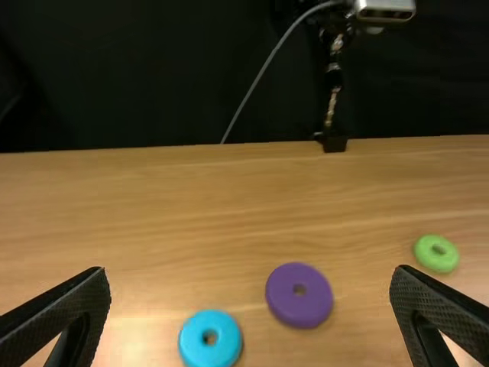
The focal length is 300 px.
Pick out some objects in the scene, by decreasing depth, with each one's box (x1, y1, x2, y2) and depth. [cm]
- green ring: [414, 235, 460, 273]; 39.0 cm
- purple ring: [266, 263, 333, 328]; 34.8 cm
- blue ring: [178, 310, 242, 367]; 28.3 cm

